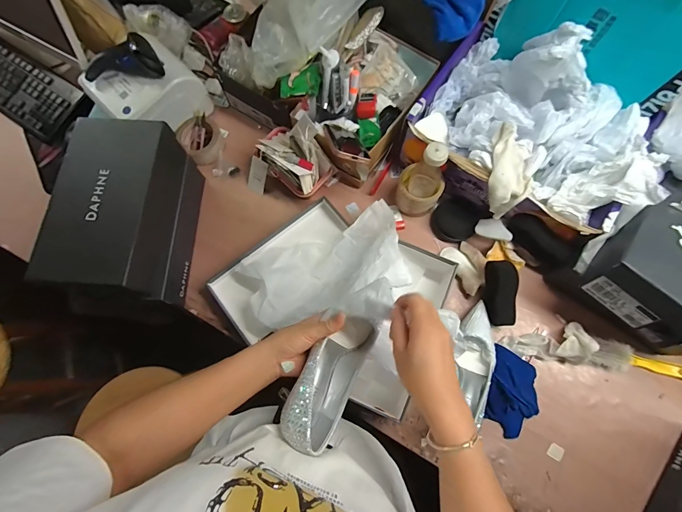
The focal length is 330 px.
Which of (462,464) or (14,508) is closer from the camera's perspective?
(14,508)

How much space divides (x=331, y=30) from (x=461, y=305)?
0.61 m

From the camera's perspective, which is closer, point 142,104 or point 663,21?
point 663,21

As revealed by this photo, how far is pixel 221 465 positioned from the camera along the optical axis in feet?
0.91

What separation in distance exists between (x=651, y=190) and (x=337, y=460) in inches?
24.74

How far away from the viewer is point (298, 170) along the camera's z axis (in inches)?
25.33

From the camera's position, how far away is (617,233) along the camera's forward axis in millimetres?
605

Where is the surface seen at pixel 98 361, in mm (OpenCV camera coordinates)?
(-887, 384, 1218)

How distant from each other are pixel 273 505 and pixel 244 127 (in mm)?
821

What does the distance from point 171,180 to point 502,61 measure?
709mm

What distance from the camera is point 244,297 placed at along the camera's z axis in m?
0.66

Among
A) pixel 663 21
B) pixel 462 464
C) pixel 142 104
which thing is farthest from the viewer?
pixel 142 104

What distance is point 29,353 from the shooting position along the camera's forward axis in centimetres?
105.9

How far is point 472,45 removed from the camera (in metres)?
0.70

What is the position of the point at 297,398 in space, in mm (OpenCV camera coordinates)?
(-51, 168, 391)

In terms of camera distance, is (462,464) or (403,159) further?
(403,159)

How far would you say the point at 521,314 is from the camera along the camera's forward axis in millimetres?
676

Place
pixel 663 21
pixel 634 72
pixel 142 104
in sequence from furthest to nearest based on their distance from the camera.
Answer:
pixel 142 104 → pixel 634 72 → pixel 663 21

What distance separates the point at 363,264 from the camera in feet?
1.96

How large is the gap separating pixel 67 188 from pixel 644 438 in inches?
43.06

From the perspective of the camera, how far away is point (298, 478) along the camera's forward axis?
12.89 inches

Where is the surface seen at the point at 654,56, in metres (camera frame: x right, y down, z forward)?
(0.530, -0.337, 0.562)

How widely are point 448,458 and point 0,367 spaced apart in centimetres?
102.6
